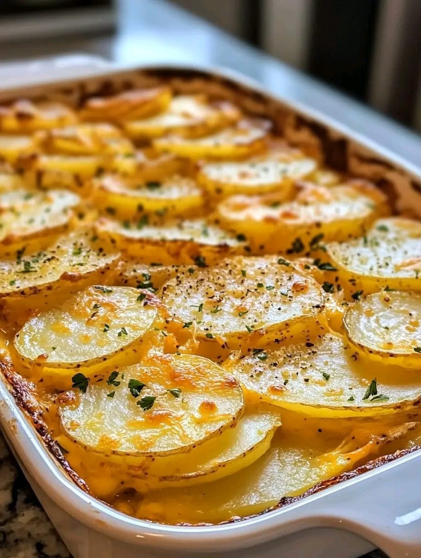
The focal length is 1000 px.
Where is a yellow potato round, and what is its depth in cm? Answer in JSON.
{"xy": [153, 406], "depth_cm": 34.3}
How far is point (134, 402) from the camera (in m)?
0.346
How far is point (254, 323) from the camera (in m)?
0.382
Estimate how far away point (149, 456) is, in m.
0.323
